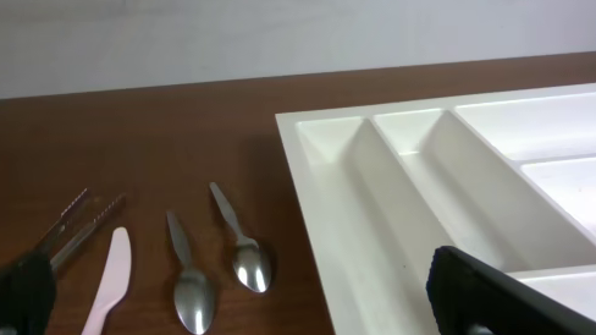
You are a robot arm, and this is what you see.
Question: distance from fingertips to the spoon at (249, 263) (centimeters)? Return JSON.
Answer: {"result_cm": 21.3}

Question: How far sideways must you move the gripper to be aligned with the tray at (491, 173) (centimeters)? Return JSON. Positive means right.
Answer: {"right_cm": 20.9}

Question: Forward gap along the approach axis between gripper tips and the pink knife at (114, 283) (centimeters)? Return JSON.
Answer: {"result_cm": 14.9}

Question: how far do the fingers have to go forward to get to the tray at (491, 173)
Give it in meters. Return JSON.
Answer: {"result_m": 0.212}

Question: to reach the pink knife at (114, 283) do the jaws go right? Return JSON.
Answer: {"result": false}

